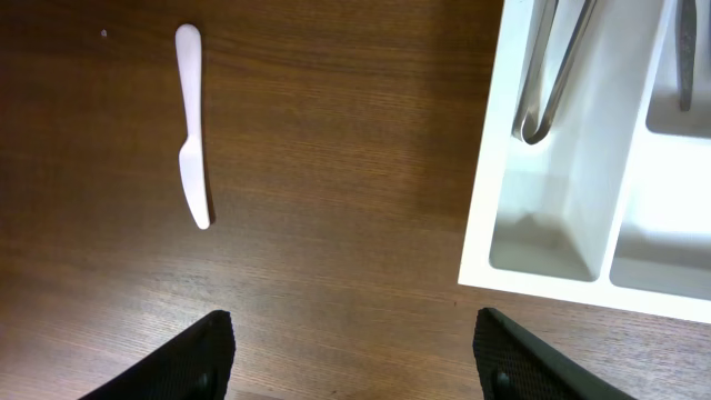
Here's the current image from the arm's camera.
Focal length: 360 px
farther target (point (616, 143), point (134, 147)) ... point (134, 147)
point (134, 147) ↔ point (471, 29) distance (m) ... 0.31
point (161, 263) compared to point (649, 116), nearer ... point (649, 116)
